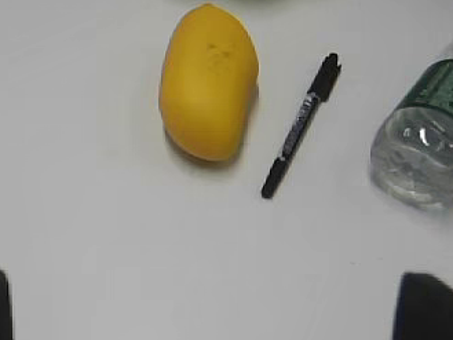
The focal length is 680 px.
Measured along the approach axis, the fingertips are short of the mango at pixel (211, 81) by 12.4 inches.
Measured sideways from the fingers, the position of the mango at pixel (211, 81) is 0.5 inches to the right.
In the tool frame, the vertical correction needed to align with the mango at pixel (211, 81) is 1.9 inches down.
